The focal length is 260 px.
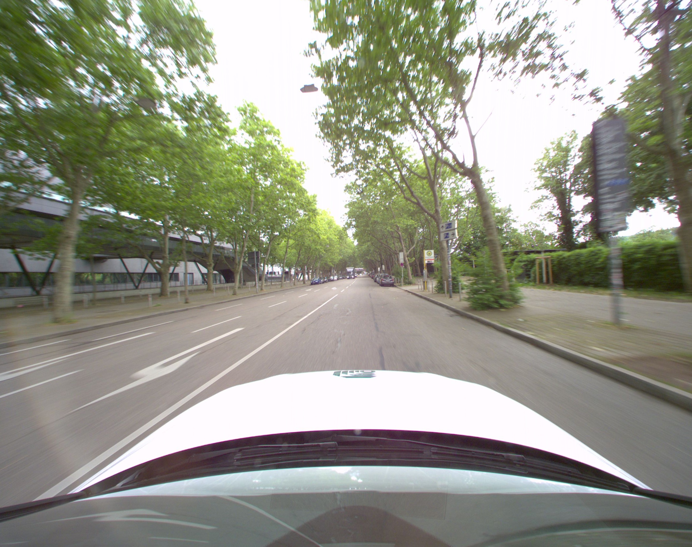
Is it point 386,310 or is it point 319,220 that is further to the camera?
point 319,220

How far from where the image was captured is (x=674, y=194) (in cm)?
991

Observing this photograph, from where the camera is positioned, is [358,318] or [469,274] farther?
[469,274]

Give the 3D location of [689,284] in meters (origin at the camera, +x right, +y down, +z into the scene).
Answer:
(12.67, 0.47, 9.69)

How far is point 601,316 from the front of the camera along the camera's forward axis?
7.36 meters

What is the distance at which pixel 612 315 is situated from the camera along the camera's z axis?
754cm

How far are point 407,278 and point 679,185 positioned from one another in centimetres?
2279

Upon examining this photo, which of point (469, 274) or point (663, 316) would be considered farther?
point (469, 274)

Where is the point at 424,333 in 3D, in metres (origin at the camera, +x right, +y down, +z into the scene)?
(1.95, 1.61, 6.86)

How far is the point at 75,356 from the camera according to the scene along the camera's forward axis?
6.09 metres

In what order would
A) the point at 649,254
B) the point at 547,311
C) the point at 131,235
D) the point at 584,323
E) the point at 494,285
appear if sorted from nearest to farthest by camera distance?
the point at 584,323, the point at 547,311, the point at 494,285, the point at 649,254, the point at 131,235

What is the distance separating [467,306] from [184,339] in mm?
10426

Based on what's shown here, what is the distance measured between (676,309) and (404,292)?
1519 centimetres

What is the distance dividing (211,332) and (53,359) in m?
3.25

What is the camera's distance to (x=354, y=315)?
9740mm

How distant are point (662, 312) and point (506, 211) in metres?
48.4

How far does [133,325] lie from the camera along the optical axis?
11.3 metres

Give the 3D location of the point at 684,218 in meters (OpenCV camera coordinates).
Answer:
(12.42, -1.97, 9.63)

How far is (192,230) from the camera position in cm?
3506

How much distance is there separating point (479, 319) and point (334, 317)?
496 centimetres

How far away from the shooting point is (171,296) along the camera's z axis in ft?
94.4

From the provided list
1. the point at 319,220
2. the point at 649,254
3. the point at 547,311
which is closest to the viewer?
the point at 547,311

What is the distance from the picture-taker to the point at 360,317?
9137 millimetres
